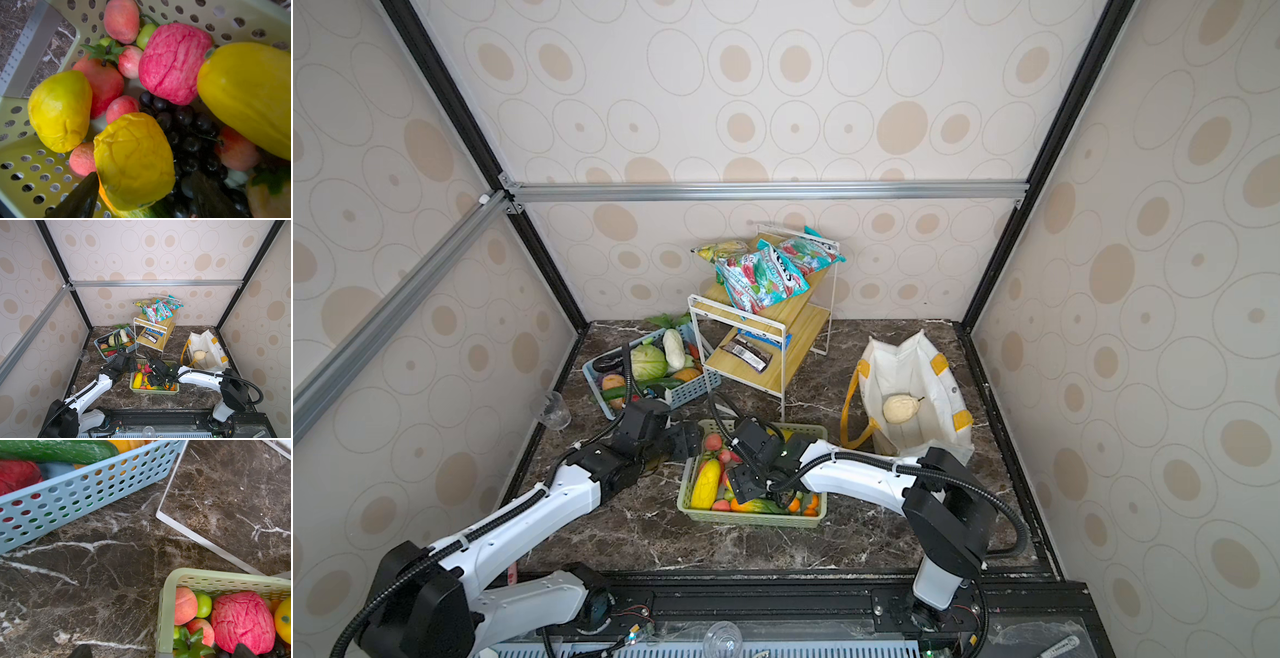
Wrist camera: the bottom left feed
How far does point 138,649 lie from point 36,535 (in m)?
0.173

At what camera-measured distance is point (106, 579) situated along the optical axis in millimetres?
215

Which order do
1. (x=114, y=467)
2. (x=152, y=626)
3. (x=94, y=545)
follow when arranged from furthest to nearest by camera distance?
(x=94, y=545), (x=152, y=626), (x=114, y=467)

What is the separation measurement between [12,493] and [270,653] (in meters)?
0.288

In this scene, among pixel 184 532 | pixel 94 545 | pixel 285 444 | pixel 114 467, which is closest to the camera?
pixel 285 444

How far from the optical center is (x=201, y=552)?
24.7cm

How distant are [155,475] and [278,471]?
27.8 centimetres

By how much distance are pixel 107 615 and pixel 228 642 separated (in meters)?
0.139

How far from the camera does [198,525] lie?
261 millimetres

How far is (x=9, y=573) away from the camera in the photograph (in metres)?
0.202

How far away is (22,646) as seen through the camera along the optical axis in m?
0.182

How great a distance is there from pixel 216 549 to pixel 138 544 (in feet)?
0.399

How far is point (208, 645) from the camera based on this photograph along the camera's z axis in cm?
17.6

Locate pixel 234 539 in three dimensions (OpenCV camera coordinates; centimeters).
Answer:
(14.7, -1.4, 26.4)

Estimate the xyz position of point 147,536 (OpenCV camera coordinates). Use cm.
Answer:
(0.4, -1.6, 24.2)

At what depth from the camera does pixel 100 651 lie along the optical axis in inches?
7.45

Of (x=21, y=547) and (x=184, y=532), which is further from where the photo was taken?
(x=184, y=532)

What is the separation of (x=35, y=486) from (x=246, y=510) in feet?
0.989

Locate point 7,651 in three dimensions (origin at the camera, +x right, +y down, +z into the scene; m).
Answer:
(-0.139, 0.098, 0.179)

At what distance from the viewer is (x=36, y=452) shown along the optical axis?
15.5 centimetres

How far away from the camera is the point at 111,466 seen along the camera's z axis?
0.182 meters

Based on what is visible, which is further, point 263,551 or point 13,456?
point 263,551
